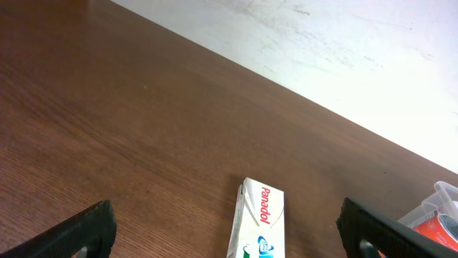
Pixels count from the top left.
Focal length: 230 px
| the box at (256, 241) left-right offset from the jaws | right: 2.6 cm |
| jaw tips to the box at (256, 241) forward along the approach axis | 8.2 cm |
| TCP vertical move in camera frame for the box at (256, 241) | down |
